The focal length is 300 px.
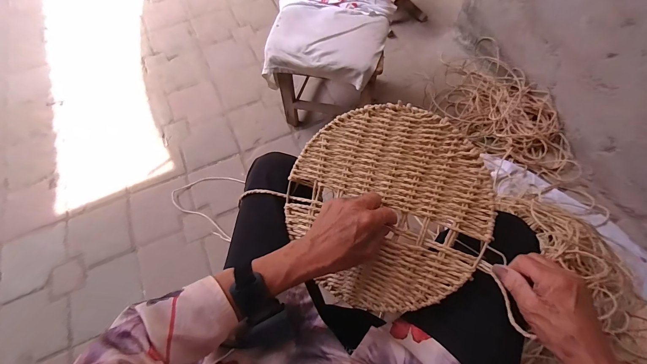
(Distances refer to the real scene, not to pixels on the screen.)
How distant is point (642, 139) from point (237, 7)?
1.716 metres

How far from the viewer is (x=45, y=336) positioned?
0.886 meters

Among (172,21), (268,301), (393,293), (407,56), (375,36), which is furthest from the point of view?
(172,21)

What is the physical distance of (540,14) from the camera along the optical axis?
96.8cm

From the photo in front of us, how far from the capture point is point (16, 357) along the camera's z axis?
0.860 metres

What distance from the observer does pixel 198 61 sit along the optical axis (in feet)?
4.316

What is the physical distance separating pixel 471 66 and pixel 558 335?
48.84 inches

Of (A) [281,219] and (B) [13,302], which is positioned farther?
(B) [13,302]

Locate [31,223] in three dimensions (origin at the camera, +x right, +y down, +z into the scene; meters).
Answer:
(-1.049, 0.148, 1.086)

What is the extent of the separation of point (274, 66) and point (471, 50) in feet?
3.001

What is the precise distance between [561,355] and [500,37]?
1.222 meters

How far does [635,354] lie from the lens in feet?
2.488

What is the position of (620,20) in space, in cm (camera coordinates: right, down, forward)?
(78.3, -42.6, 79.7)

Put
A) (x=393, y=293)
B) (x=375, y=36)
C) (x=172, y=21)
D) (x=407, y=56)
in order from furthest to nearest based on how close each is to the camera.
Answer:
(x=172, y=21), (x=407, y=56), (x=375, y=36), (x=393, y=293)

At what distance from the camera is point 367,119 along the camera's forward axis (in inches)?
17.27

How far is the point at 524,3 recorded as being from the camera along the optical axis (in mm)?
995

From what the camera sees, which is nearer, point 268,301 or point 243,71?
point 268,301

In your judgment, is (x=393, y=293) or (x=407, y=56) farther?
(x=407, y=56)

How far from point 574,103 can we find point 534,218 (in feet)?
1.520

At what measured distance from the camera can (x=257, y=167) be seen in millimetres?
517

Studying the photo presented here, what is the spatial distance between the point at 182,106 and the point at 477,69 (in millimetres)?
1231

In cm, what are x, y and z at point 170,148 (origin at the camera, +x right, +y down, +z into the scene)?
(-57.8, -12.7, 114.4)

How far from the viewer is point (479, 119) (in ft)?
3.694
